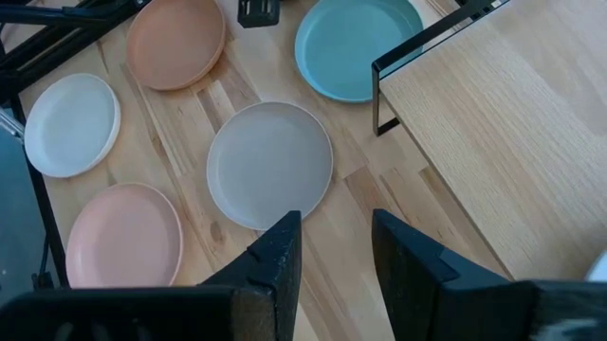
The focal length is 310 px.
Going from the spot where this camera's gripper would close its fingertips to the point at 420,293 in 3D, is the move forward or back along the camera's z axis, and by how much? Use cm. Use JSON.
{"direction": "back", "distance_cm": 4.0}

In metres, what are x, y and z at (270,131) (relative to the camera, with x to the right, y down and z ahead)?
(-0.057, -0.060, 0.464)

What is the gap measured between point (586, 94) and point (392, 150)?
209 mm

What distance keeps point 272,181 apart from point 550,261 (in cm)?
32.6

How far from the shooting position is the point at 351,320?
1.281ft

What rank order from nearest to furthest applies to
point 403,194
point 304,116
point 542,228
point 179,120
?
point 542,228
point 403,194
point 304,116
point 179,120

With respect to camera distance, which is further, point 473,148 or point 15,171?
point 15,171

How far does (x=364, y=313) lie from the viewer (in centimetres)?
38.9

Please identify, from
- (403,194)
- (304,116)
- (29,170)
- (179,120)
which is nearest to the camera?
(403,194)

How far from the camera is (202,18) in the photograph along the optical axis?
53.0 cm

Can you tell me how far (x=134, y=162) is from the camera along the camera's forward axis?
19.84 inches

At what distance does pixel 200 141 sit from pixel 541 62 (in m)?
0.437

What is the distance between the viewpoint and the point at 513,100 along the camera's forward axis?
260 millimetres

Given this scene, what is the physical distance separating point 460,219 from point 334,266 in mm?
173

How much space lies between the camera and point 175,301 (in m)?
0.034

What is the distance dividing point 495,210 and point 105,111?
59.6 cm

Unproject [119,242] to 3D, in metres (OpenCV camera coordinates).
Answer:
(-0.298, 0.112, 0.480)

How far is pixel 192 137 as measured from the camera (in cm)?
49.1

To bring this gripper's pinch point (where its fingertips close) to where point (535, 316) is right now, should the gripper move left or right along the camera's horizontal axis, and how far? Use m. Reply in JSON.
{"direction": "right", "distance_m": 0.018}

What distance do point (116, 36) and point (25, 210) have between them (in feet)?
1.146

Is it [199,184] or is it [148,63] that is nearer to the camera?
[199,184]

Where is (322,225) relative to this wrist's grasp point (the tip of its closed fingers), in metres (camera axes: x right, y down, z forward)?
(0.009, 0.057, 0.312)

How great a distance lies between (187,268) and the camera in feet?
1.474

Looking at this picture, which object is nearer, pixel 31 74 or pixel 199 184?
pixel 199 184

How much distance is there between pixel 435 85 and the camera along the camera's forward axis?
27.6cm

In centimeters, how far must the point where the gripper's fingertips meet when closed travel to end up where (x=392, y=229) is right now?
2.6

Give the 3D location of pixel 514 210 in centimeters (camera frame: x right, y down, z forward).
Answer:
(16.5, 3.2, 24.3)
